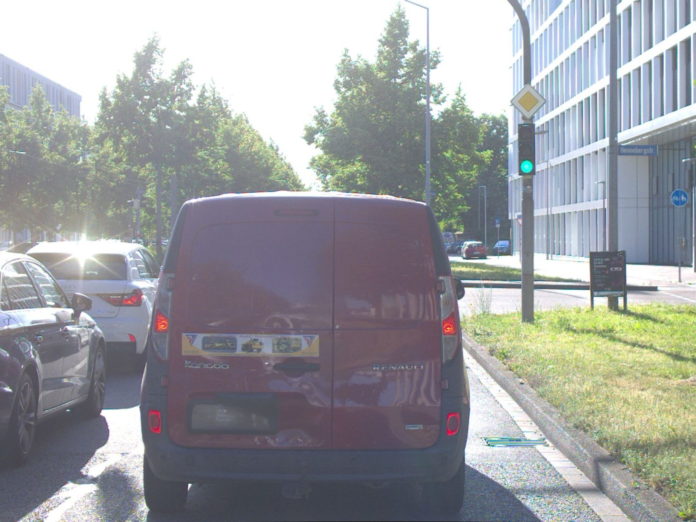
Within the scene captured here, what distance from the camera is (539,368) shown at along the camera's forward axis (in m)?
15.6

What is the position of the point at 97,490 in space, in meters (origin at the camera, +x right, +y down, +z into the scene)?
(-1.49, 1.36, 8.94)

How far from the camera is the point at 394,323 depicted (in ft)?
25.0

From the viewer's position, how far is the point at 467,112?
2628 inches

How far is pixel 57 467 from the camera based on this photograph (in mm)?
9779

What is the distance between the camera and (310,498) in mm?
7514

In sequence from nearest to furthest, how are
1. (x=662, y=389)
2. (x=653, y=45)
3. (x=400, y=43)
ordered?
(x=662, y=389)
(x=400, y=43)
(x=653, y=45)

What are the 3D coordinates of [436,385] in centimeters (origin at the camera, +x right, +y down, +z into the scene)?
(45, 63, 761)

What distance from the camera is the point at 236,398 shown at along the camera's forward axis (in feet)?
24.9

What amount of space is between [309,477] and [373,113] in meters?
59.6

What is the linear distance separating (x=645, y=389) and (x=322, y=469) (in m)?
6.73

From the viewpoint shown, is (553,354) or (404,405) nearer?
(404,405)

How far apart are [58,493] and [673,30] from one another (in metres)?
64.4

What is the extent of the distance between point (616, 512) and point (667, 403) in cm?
401

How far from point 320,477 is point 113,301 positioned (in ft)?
28.3

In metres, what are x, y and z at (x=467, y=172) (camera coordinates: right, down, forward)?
(5.48, -4.00, 67.90)

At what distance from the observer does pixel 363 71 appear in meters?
67.7

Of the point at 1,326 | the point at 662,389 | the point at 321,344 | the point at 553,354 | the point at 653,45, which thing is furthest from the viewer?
the point at 653,45

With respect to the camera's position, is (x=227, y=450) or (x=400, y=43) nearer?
(x=227, y=450)

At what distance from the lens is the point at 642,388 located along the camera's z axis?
536 inches

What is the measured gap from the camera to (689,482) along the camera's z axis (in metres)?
8.45

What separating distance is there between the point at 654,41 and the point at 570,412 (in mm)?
65698
